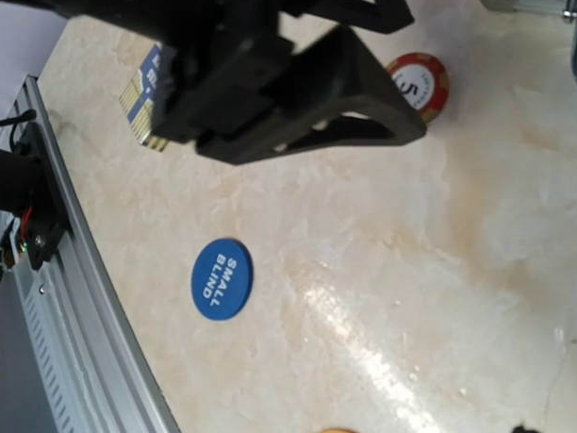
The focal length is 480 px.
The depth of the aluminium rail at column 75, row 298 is 39 centimeters.
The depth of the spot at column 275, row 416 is 24 centimeters.
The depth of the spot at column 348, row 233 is 23 centimeters.
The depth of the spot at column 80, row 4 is 12 centimeters.
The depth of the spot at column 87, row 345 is 36 centimeters.
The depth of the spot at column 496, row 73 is 20 centimeters.
